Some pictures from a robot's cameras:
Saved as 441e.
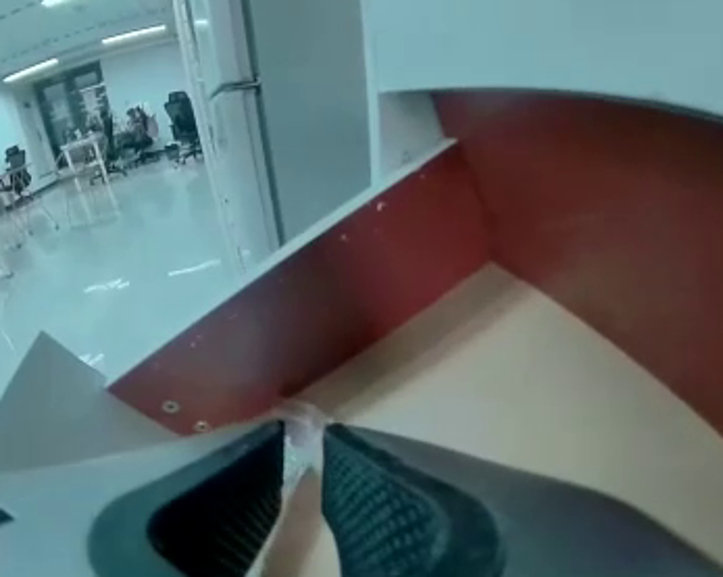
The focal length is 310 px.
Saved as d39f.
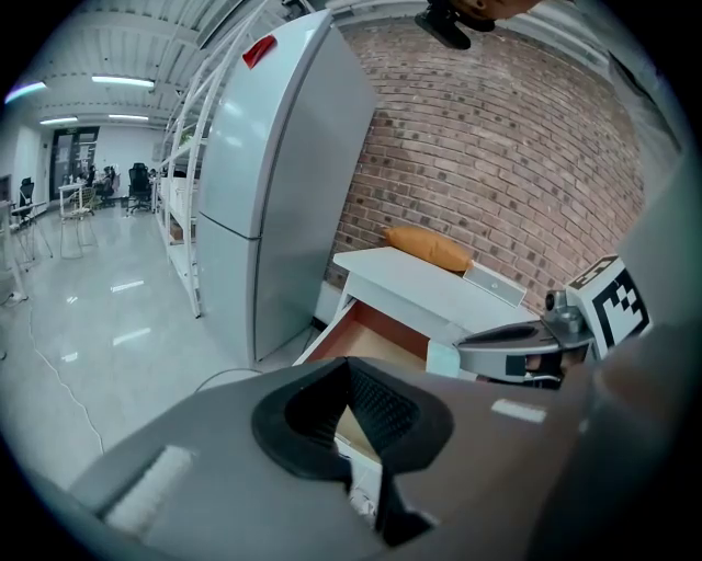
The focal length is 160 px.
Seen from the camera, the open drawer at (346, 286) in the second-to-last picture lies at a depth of 17.4cm.
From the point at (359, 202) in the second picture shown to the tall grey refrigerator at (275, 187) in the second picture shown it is 53.8cm.
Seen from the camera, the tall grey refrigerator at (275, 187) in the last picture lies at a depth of 44.5cm.
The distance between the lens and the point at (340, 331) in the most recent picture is 42.3cm.
